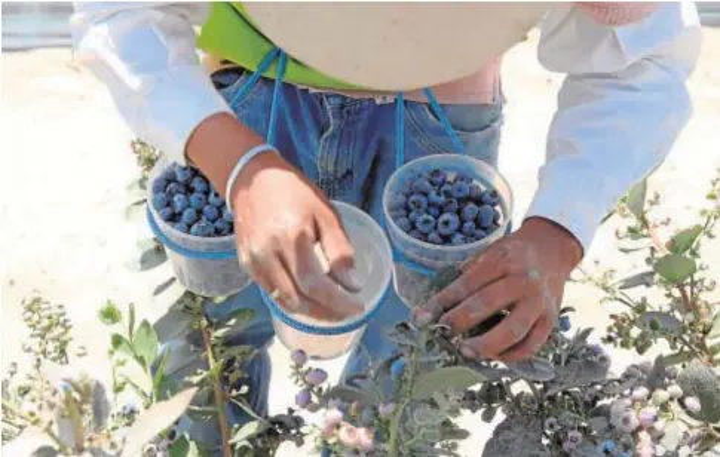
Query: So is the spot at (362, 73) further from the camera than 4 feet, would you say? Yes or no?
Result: Yes.
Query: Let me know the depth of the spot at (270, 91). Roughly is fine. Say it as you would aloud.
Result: Six feet.
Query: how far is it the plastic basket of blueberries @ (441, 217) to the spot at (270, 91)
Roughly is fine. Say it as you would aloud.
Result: One foot.
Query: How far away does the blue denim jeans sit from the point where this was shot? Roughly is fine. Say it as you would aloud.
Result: Six feet.
